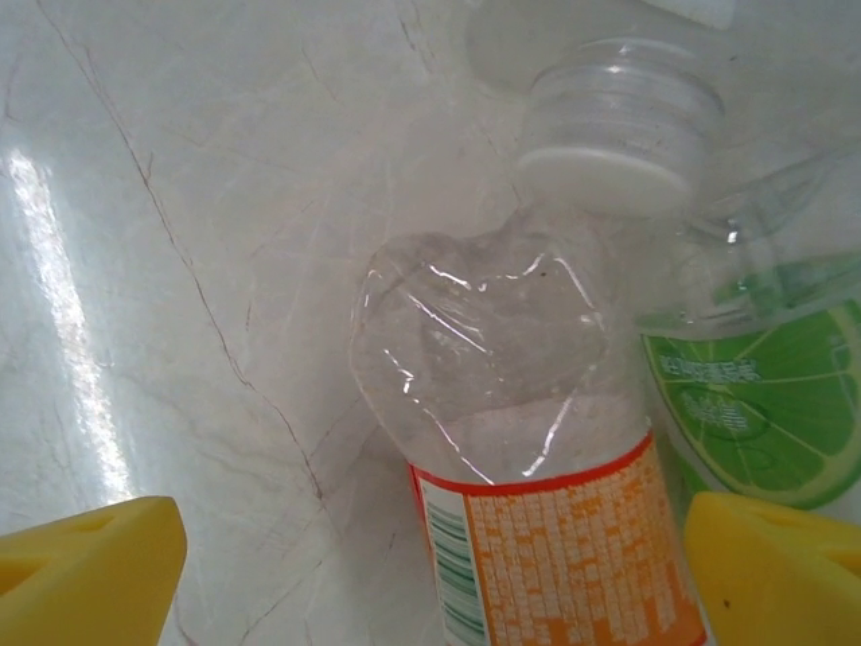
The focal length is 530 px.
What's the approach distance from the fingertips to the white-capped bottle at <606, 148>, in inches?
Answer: 1.5 in.
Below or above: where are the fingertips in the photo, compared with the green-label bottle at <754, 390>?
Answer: Below.
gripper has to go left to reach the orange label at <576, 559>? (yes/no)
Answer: No.
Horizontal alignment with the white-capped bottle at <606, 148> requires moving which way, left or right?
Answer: Right.
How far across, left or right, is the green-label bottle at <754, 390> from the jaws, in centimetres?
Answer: Right by 5.7 cm.
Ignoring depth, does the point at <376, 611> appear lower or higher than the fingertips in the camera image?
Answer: Lower.
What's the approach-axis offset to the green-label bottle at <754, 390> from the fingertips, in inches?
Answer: 0.4 in.
